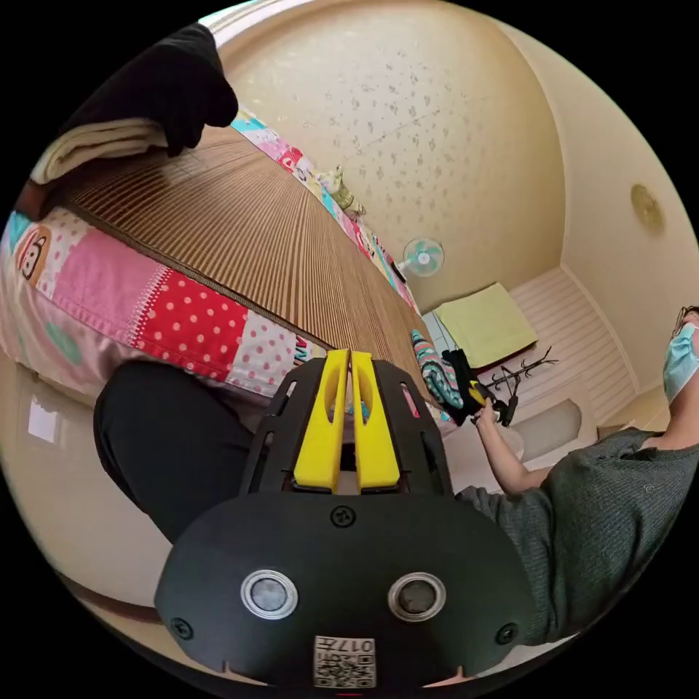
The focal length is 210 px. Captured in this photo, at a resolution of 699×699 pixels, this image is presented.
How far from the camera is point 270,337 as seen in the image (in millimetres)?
315

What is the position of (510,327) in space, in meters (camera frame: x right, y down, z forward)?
(2.171, -0.421, 2.366)

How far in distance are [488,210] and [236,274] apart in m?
2.732

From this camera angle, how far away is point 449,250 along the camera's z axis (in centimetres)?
218.8

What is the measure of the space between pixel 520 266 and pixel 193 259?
3715 mm

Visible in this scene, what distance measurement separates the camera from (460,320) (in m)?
2.728

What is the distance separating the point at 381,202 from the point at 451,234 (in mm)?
932

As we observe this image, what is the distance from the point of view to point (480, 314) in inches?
102.99

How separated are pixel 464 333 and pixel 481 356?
39.8 centimetres

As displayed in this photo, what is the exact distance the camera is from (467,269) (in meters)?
2.432

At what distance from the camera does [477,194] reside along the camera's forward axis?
1570 mm

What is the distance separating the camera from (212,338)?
239 millimetres

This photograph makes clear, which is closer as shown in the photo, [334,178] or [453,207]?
[334,178]

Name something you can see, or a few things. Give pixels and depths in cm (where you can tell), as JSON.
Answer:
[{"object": "bamboo mat", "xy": [277, 239]}, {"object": "patterned knit", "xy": [437, 372], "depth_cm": 99.0}, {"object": "cream folded cloth", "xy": [95, 145]}, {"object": "patchwork cover", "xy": [167, 313]}]

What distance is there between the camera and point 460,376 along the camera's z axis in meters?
1.209

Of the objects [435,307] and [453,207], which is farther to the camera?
[435,307]

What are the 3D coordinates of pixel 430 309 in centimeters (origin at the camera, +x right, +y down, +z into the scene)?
(120.0, -75.4, 303.4)

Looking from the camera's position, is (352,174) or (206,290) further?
(352,174)
